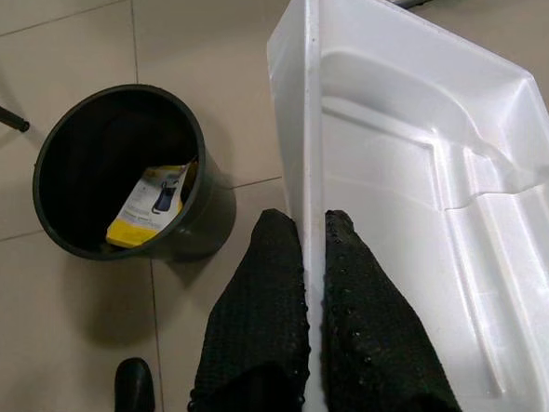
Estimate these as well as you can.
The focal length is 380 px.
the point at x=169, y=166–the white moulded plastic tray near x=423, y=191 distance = 23.6 inches.
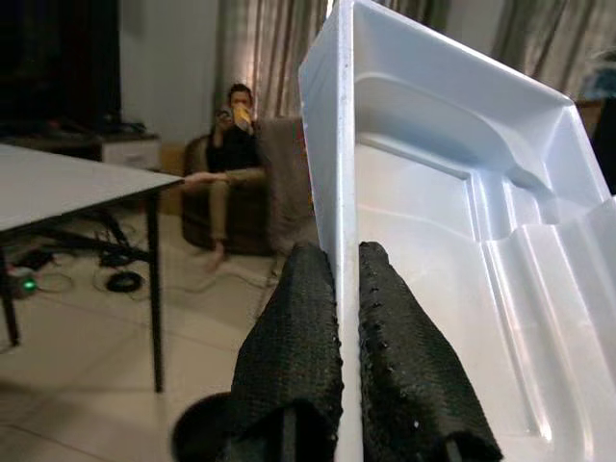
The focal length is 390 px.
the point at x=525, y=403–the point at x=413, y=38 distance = 5.5 inches.
